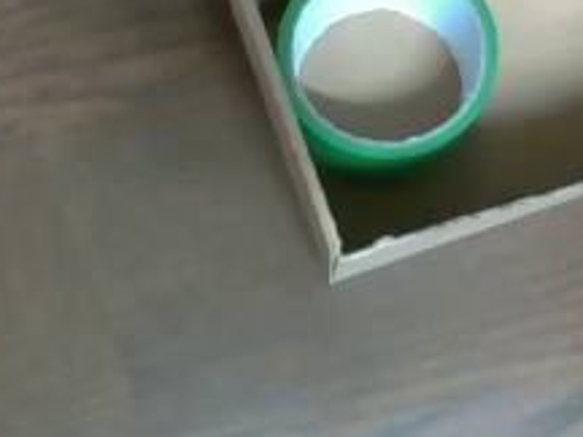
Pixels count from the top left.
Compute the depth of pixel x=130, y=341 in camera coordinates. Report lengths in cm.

39.9 centimeters, roughly.

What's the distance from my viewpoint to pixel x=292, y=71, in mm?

The depth is 373 millimeters.

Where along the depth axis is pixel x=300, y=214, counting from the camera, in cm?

It's about 40.7 centimeters away.

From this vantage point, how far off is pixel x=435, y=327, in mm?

397 millimeters.

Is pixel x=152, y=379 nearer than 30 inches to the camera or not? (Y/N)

Y

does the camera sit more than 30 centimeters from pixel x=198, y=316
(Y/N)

Y

